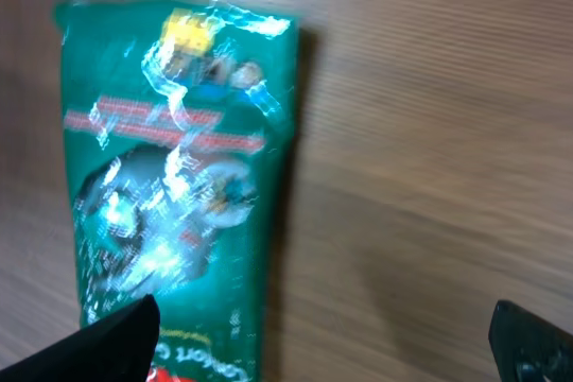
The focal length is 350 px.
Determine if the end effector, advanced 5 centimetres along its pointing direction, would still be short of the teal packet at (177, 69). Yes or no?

Yes.

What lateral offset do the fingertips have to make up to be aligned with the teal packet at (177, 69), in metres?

left by 0.067

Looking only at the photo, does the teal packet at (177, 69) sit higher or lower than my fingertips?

Higher.

